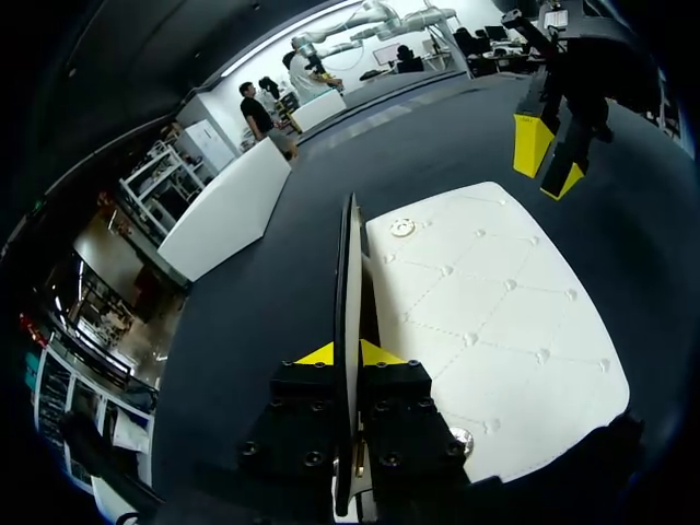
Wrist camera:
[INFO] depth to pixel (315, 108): 124.1 centimetres
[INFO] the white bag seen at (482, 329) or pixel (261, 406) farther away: pixel (261, 406)
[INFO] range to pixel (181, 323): 44.2 centimetres
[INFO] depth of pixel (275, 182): 60.3 centimetres
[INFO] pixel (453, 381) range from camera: 9.1 centimetres
